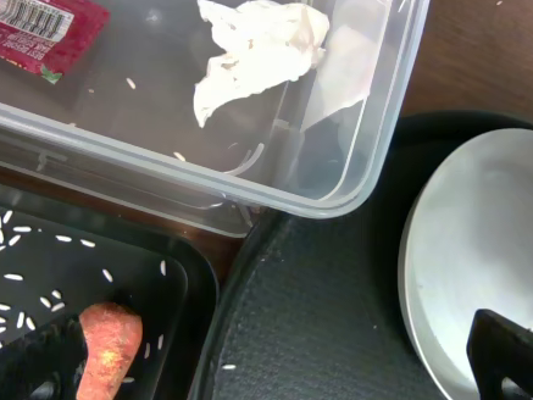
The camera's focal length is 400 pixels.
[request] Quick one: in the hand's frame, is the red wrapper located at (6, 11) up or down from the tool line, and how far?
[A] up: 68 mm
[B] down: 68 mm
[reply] A
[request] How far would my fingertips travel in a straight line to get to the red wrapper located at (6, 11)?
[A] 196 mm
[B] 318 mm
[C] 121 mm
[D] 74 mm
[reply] A
